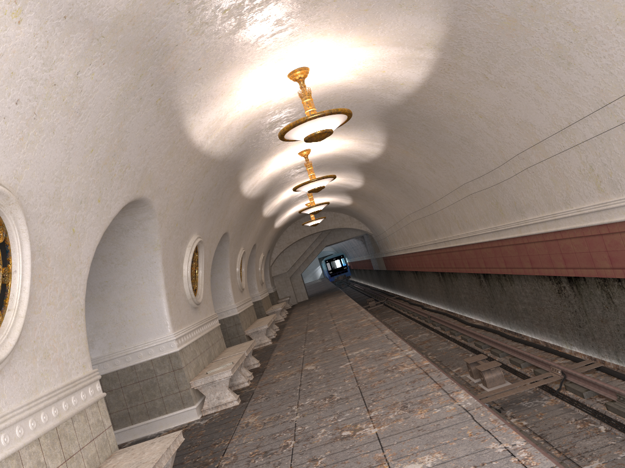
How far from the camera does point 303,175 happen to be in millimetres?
14825

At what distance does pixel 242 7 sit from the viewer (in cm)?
490

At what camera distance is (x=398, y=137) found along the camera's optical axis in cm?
1055

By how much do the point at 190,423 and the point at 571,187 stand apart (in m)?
5.87

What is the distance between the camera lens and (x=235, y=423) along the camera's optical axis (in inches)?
256

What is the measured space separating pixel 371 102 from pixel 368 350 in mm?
4008

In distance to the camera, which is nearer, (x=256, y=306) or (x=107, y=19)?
(x=107, y=19)

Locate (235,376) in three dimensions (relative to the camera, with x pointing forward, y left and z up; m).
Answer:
(8.83, 1.26, -2.33)

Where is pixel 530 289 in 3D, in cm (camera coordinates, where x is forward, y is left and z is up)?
(960, -386, -99)

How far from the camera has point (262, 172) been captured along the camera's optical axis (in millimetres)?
11633

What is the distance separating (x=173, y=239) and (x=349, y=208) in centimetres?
1598

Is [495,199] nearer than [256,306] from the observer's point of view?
Yes

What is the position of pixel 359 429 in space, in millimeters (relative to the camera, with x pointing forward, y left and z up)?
(4854, -419, -1760)

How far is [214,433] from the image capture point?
636 centimetres

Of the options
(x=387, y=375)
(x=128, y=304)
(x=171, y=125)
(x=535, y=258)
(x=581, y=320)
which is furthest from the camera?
(x=535, y=258)

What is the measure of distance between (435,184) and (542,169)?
4725mm

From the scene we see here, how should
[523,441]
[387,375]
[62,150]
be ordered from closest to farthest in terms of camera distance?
[523,441] < [62,150] < [387,375]

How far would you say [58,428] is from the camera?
396cm

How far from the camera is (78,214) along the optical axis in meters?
4.66

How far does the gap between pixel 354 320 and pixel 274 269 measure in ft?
46.9

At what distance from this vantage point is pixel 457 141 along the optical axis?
9.07 metres

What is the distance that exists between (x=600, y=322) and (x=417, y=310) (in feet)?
33.6
